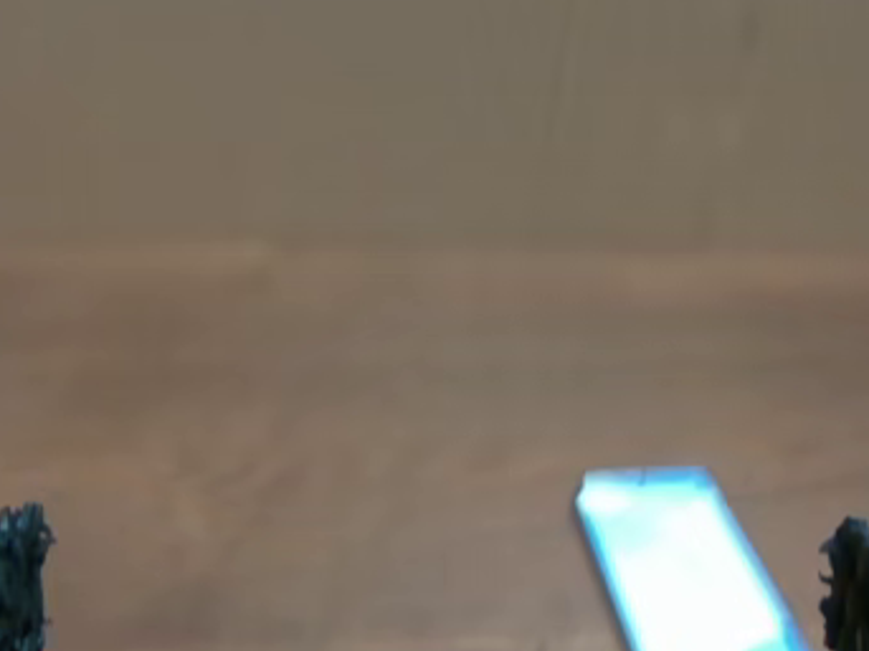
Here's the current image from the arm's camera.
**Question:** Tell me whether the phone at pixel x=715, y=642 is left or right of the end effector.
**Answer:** Right.

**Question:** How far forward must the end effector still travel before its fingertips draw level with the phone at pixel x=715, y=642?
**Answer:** 18.9 cm.

